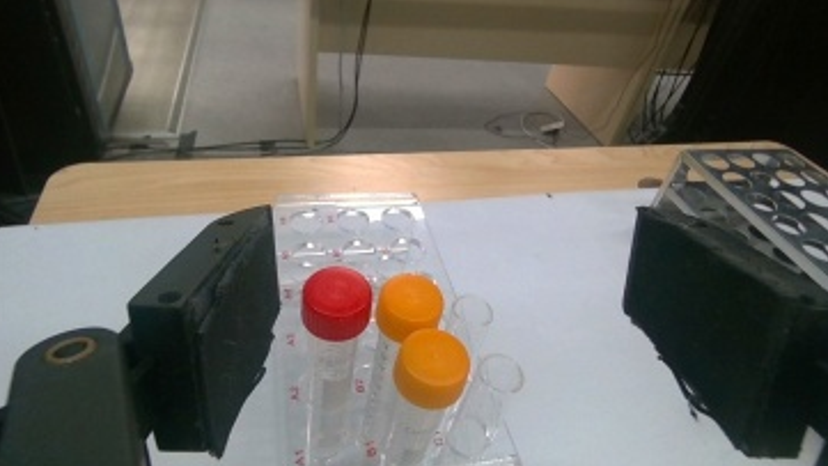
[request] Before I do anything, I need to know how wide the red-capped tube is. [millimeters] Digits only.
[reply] 20
